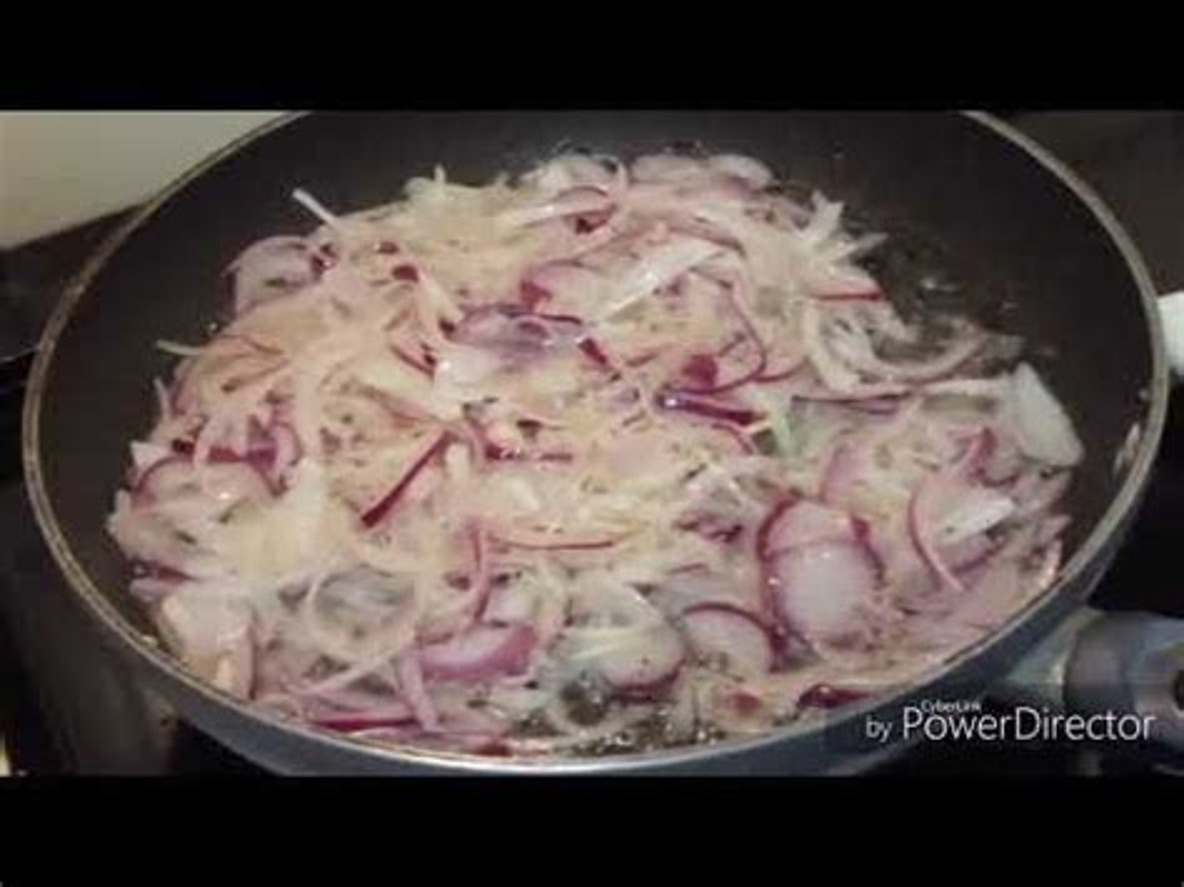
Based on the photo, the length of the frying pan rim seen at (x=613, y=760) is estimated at 25 cm.
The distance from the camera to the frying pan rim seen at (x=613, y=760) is 59 cm.
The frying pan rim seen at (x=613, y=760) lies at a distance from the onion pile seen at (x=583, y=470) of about 13 cm.
